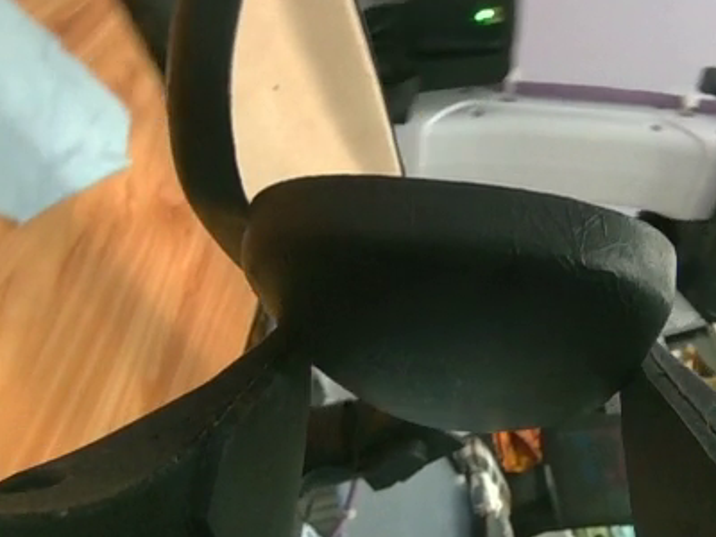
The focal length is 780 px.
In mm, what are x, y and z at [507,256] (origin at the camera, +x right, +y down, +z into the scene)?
(19, -1, 94)

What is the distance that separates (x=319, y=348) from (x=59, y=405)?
35.1 centimetres

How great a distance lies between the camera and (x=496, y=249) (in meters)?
0.094

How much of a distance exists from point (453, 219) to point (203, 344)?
1.638 feet

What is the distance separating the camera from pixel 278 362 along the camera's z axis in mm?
121

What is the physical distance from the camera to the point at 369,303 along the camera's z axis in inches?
4.18

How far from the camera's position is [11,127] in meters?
0.454

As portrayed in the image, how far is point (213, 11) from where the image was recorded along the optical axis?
0.119 metres

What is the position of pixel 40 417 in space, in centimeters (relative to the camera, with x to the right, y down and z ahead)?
(-15.7, 7.5, 41.8)

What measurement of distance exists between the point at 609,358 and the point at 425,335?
1.07 inches

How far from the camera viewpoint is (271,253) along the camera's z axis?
0.106 metres

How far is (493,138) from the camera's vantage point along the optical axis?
37.6 cm

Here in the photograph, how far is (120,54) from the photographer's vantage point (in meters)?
0.576

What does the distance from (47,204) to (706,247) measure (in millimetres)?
368

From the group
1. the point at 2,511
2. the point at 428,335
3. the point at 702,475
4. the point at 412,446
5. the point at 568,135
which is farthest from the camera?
the point at 412,446

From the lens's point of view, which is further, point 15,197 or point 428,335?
point 15,197

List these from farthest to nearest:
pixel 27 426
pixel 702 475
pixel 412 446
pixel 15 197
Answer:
pixel 412 446 > pixel 15 197 > pixel 27 426 > pixel 702 475

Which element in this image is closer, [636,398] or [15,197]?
[636,398]

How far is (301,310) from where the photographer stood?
0.113 m

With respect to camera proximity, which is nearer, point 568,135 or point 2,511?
point 2,511

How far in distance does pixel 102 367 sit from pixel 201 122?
1.248 feet

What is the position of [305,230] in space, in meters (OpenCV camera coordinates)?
(-0.006, -0.005, 0.101)
